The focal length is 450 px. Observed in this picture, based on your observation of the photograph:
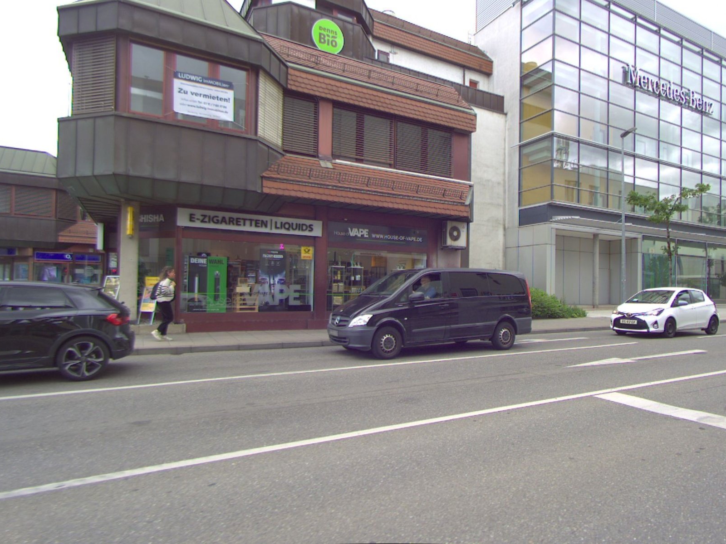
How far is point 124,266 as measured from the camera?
38.6 feet

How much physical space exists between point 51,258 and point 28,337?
27502 millimetres

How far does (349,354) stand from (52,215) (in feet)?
90.6

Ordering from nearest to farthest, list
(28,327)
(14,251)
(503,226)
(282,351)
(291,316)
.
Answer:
(28,327) < (282,351) < (291,316) < (503,226) < (14,251)

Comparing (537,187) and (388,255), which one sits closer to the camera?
(388,255)

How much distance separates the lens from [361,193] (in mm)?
13404

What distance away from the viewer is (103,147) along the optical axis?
415 inches

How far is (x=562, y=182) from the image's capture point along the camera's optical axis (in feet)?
85.3

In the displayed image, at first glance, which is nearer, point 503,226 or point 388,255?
point 388,255

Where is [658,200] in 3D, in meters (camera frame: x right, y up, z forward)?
(13.85, 3.24, 20.08)

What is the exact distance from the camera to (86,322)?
705 centimetres

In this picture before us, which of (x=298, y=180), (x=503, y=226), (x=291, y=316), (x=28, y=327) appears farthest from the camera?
(x=503, y=226)

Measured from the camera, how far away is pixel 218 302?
12.8m

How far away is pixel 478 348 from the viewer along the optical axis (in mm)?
10274

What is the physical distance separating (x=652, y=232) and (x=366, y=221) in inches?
829

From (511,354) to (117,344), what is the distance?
23.6 feet

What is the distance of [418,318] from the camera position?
30.7 ft

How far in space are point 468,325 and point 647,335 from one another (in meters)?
6.89

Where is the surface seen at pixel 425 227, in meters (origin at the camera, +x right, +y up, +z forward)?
(2.24, 1.52, 15.69)

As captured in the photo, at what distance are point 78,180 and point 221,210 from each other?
3.21 meters

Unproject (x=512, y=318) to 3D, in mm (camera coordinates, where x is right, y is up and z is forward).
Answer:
(3700, -1109, 10822)

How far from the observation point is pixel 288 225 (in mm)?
13341

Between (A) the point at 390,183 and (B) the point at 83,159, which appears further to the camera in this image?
(A) the point at 390,183
